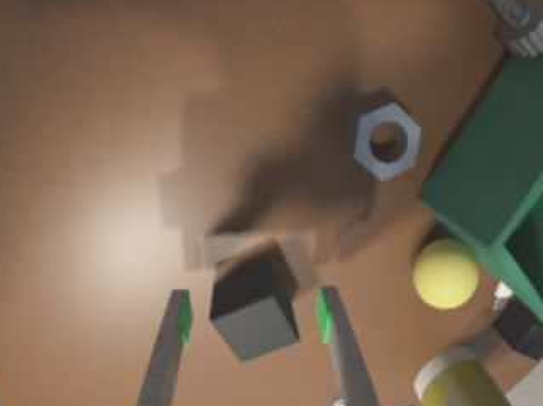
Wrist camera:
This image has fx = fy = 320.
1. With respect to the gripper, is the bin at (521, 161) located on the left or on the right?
Right.
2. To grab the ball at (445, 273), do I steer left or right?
Right.
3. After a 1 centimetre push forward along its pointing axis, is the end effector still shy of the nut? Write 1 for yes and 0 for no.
1
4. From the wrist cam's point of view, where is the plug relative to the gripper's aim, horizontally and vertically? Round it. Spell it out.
Right: nineteen centimetres / down: three centimetres.
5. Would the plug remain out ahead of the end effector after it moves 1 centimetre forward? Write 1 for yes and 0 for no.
1
